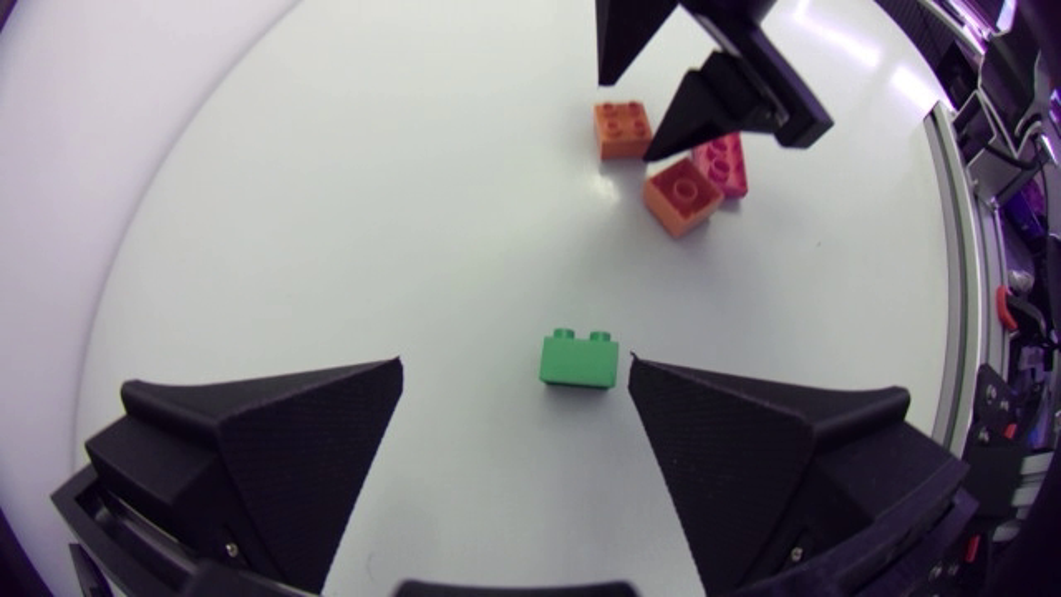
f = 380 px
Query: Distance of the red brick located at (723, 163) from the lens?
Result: approximately 19.4 cm
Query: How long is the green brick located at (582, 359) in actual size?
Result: approximately 3.2 cm
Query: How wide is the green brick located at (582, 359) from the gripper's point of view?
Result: approximately 1.9 cm
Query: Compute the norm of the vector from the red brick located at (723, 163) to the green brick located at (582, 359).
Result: approximately 14.6 cm
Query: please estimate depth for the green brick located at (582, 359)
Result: approximately 14.9 cm
